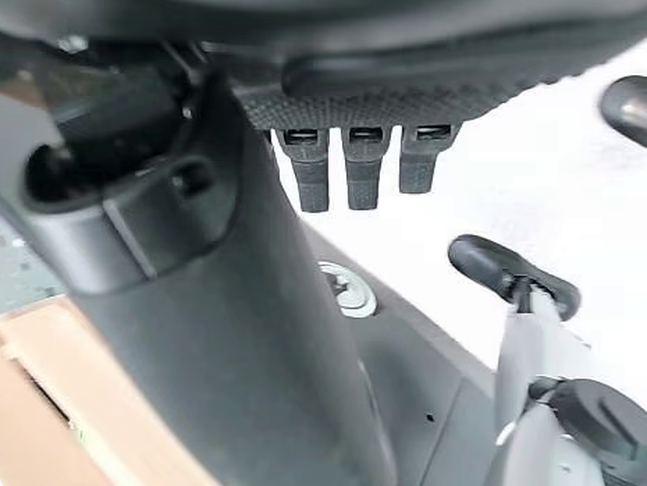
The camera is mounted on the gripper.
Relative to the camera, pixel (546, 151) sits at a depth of 0.576 m.
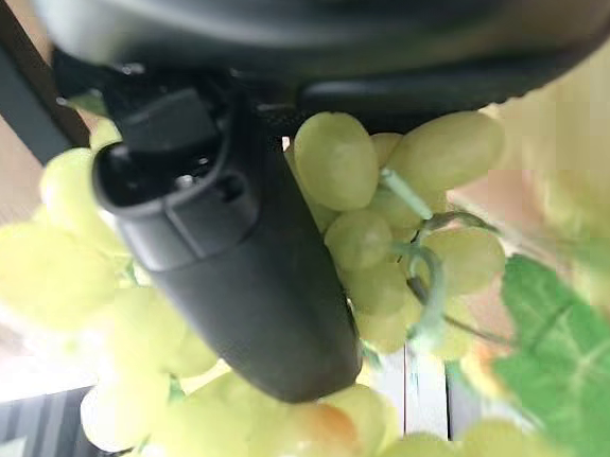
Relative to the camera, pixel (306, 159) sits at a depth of 0.072 m.
